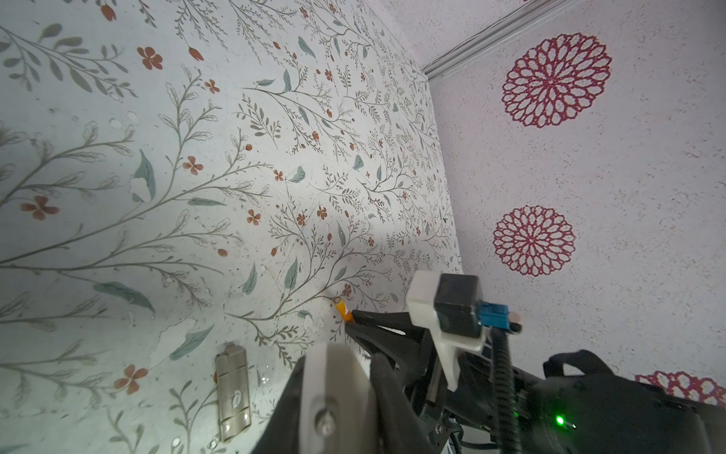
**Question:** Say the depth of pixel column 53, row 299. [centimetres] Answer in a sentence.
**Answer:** From the viewpoint of this photo, pixel column 53, row 299 is 13.6cm away.

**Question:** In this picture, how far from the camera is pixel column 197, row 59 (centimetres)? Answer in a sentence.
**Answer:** Pixel column 197, row 59 appears at a camera distance of 22.3cm.

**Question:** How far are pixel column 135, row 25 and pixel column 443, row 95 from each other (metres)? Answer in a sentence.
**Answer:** The 3D distance between pixel column 135, row 25 and pixel column 443, row 95 comes to 0.812m.

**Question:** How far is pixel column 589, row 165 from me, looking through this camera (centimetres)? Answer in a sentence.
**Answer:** The depth of pixel column 589, row 165 is 58.8cm.

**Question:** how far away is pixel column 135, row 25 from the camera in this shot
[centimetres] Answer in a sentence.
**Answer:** The distance from the camera to pixel column 135, row 25 is 19.0cm.

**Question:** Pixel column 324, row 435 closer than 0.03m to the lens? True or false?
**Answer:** false

